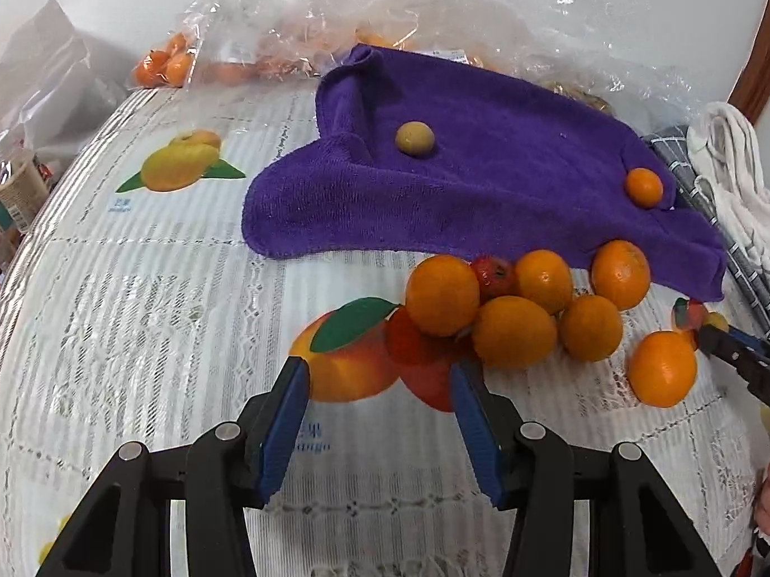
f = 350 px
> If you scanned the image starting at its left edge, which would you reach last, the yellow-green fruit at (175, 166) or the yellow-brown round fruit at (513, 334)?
the yellow-brown round fruit
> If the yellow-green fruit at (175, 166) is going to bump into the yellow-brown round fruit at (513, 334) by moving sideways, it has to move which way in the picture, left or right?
right
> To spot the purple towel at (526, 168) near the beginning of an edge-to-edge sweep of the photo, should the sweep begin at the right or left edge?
right
